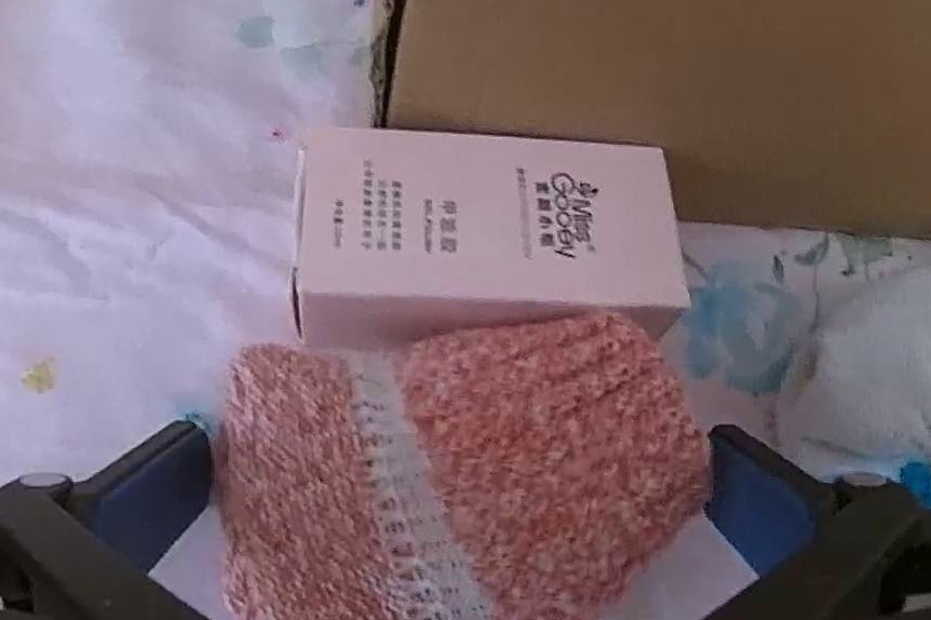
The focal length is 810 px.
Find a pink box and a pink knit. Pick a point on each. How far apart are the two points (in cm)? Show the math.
Pink box: pixel (416, 233), depth ~ 15.6 cm
Pink knit: pixel (476, 487), depth ~ 12.2 cm
Offset across the image ~ 4.2 cm
Depth offset = 15.6 - 12.2 = 3.4 cm
Straight-line distance = sqrt(offset across the image**2 + depth offset**2) = sqrt(4.2**2 + 3.4**2) = 5.4 cm
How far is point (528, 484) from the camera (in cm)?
12.3
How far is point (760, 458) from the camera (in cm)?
12.0
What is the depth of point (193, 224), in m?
0.182
